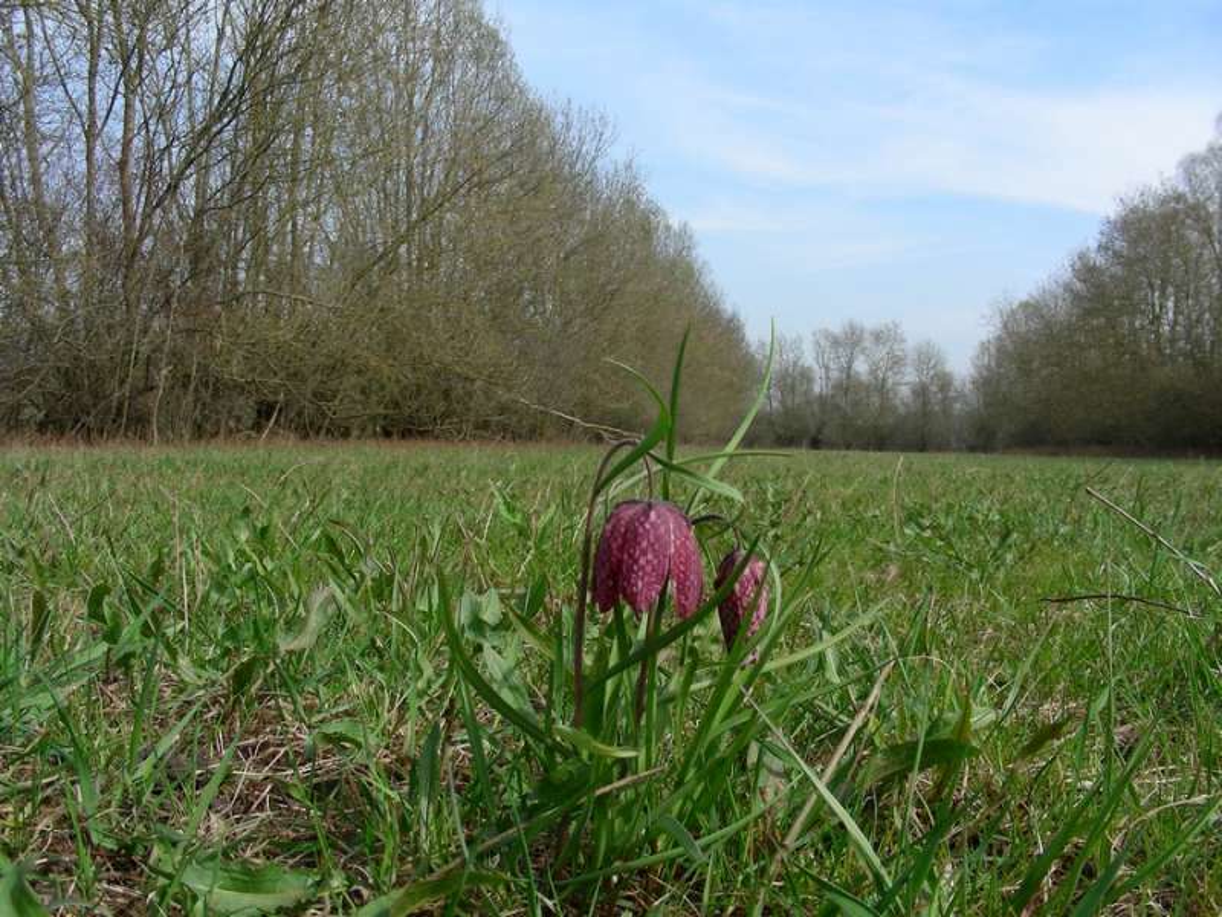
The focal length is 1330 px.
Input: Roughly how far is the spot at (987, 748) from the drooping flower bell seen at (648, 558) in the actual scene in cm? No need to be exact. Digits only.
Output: 22
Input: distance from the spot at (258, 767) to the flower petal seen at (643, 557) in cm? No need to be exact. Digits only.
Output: 23
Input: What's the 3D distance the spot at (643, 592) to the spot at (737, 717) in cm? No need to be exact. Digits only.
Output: 7
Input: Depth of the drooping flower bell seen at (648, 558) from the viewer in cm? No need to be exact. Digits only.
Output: 44
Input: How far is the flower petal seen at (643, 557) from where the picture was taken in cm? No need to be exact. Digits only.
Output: 44
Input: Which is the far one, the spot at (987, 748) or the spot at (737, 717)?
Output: spot at (987, 748)
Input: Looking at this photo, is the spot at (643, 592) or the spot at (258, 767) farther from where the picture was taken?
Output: spot at (258, 767)
